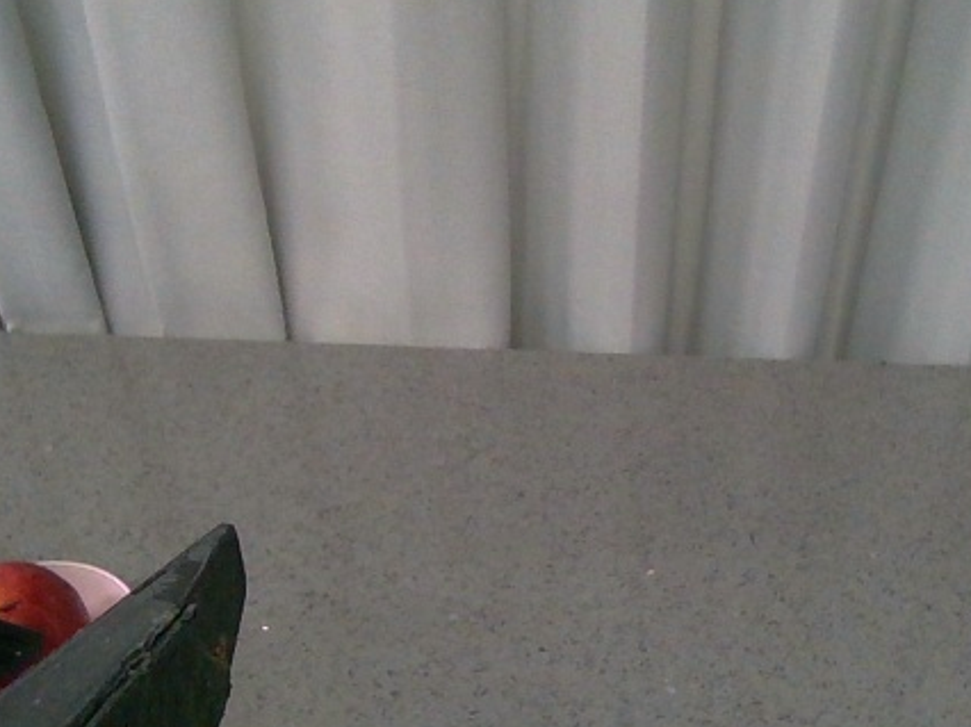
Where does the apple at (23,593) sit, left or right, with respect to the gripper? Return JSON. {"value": "left"}
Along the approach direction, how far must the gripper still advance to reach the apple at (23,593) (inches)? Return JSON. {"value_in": 7.7}
